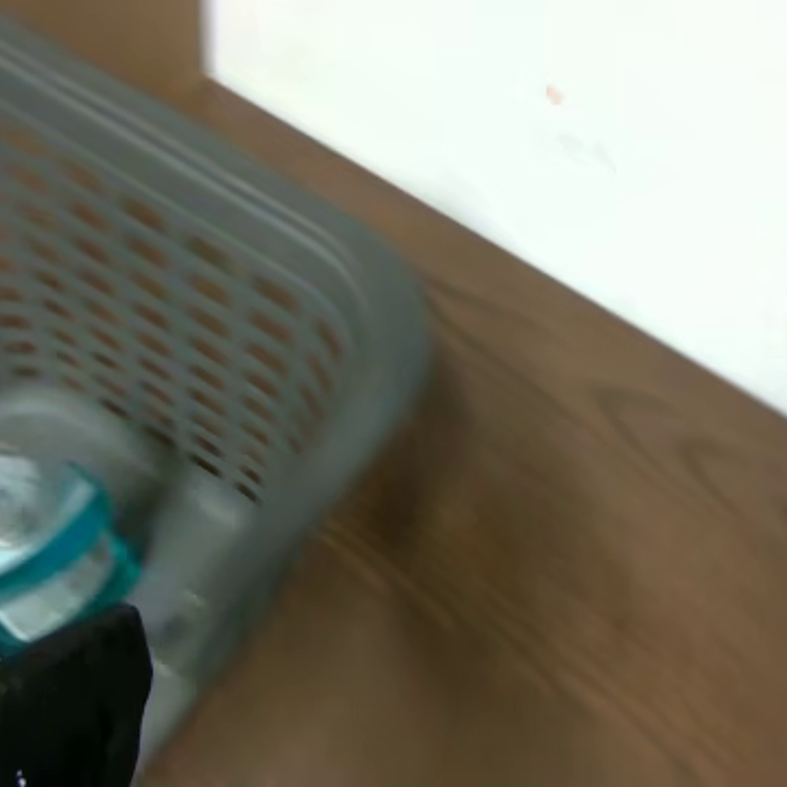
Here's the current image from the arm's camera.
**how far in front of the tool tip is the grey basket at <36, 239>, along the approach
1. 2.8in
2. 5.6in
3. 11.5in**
3

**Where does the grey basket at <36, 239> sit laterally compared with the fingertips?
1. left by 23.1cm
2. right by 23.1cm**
1

